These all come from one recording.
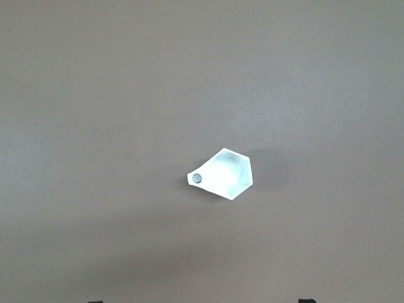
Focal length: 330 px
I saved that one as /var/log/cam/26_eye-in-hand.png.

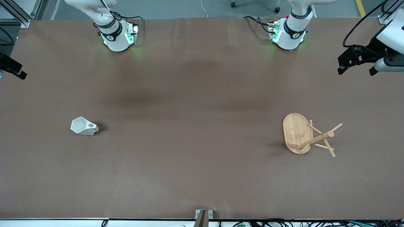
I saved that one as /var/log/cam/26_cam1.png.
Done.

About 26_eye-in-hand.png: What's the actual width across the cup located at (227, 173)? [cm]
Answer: 9.7 centimeters.
